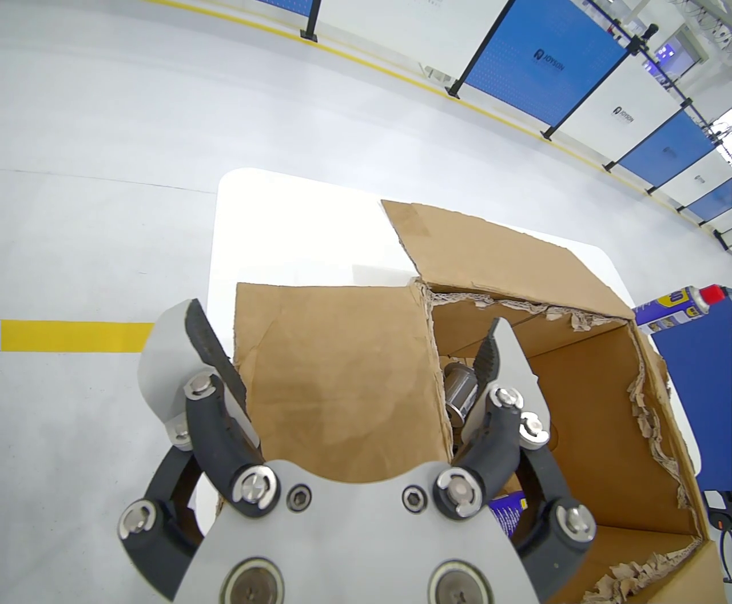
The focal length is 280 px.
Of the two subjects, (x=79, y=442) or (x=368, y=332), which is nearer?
(x=368, y=332)

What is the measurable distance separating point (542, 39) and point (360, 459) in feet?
11.65

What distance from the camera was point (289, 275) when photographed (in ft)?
1.10

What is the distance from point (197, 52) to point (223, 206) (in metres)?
1.97

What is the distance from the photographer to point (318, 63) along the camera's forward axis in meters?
1.92

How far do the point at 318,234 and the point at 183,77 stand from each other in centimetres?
175.2

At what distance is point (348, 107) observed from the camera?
179.3cm

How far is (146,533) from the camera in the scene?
6.2cm

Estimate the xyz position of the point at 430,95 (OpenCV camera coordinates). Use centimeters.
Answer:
(66.3, -186.6, 233.1)

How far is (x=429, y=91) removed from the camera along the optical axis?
236.0 cm

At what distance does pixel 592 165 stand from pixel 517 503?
180.25 inches

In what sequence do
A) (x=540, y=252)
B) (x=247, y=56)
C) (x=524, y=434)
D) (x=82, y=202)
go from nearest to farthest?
1. (x=524, y=434)
2. (x=540, y=252)
3. (x=82, y=202)
4. (x=247, y=56)

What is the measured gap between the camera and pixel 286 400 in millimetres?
136

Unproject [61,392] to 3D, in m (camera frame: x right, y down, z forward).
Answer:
(-0.822, 0.235, 0.706)

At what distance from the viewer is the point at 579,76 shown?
2453mm

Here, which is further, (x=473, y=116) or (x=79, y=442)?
(x=473, y=116)

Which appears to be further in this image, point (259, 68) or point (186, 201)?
point (259, 68)

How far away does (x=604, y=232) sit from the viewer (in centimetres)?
247.4

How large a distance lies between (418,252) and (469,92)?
330.0cm

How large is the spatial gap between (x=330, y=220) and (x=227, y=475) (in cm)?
37.1

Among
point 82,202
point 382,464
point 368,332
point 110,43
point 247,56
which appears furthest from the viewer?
point 247,56

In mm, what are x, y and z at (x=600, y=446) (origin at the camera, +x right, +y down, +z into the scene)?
(298, 168, 312)

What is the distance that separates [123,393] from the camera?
2.494 feet
